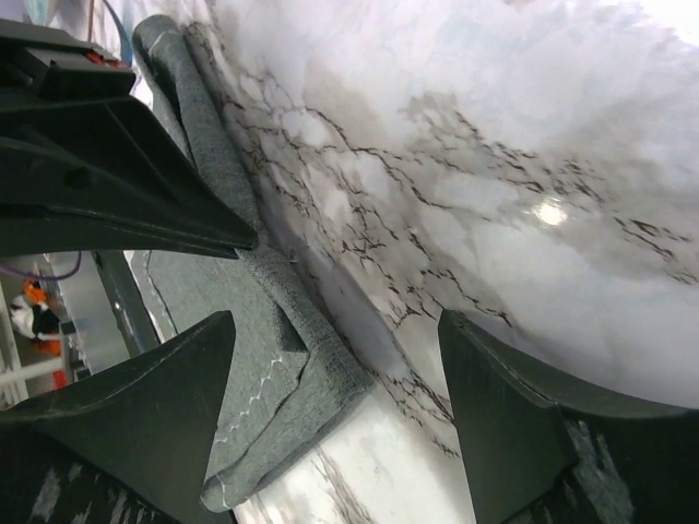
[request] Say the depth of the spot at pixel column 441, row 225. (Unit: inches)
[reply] The camera is 5.8 inches from the spot at pixel column 441, row 225.
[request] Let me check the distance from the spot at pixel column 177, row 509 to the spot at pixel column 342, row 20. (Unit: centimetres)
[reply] 16.6 centimetres or so.
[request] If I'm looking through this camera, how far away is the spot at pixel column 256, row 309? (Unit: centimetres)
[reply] 25.3 centimetres or so.
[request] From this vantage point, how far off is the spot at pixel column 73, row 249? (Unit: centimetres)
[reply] 15.3 centimetres, roughly.
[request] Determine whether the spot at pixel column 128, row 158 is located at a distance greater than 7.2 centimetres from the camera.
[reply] yep
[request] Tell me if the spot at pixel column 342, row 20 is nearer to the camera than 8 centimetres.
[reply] nope
